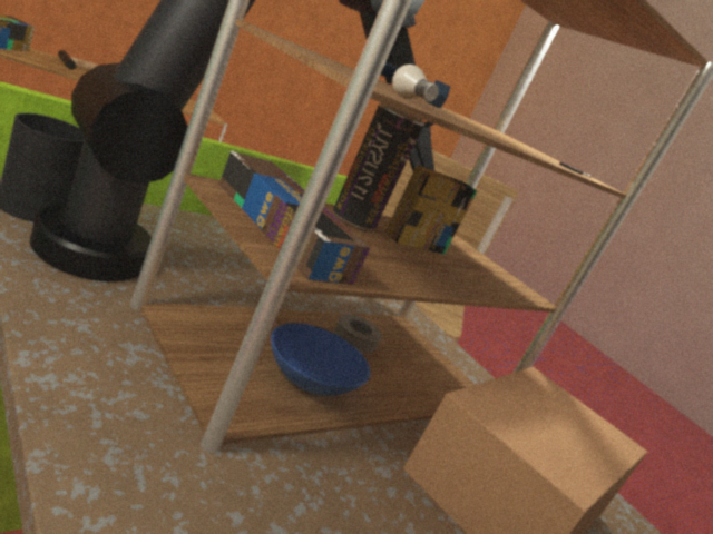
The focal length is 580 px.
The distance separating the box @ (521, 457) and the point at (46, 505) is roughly 35.0 cm.
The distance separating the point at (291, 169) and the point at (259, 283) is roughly 28.8 cm.
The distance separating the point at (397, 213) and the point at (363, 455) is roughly 27.0 cm.
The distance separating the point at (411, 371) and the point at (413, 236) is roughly 18.1 cm.
